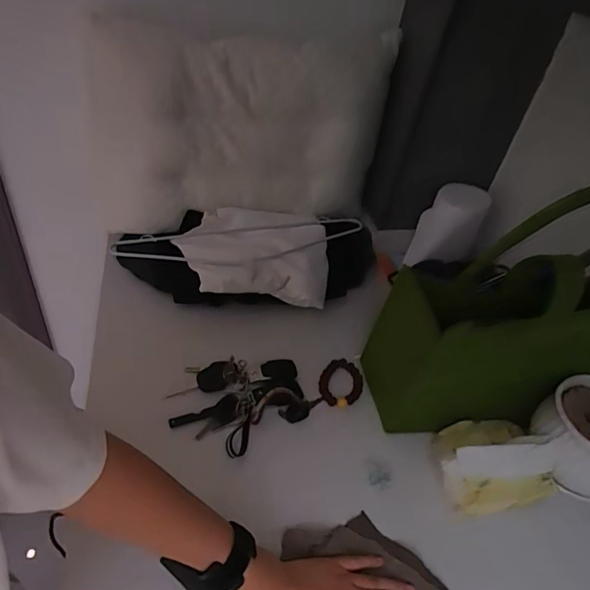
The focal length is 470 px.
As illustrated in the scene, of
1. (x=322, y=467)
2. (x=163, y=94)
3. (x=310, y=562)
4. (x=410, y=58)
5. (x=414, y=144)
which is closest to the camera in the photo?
(x=310, y=562)

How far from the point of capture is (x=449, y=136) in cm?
88.0

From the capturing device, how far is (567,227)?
766mm

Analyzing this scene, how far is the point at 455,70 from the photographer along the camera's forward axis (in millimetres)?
804

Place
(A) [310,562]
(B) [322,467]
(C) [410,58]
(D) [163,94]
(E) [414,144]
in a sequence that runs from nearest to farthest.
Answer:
(A) [310,562], (B) [322,467], (D) [163,94], (C) [410,58], (E) [414,144]

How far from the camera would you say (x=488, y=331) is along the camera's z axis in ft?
1.837

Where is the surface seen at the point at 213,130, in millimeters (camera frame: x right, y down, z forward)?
(-131, -258, 730)

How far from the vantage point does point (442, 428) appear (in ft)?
2.119

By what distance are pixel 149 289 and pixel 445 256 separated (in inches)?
21.08

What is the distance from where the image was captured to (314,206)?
887 mm

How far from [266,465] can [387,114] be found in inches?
25.74

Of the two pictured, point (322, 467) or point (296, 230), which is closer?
point (322, 467)

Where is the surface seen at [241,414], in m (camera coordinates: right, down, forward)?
(-0.075, 0.163, 0.623)

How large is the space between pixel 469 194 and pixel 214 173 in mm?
428

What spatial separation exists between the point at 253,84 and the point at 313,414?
0.485m

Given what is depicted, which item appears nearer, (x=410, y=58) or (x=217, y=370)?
(x=217, y=370)

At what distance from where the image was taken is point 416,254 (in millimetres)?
862

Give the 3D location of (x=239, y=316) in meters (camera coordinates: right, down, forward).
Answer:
(-0.095, 0.035, 0.758)

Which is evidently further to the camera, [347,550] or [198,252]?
[198,252]

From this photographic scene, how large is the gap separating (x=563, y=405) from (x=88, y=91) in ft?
2.541

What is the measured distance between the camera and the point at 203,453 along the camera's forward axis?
1.939 ft

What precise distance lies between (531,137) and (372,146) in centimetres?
27.2

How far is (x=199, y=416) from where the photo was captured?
0.611 m
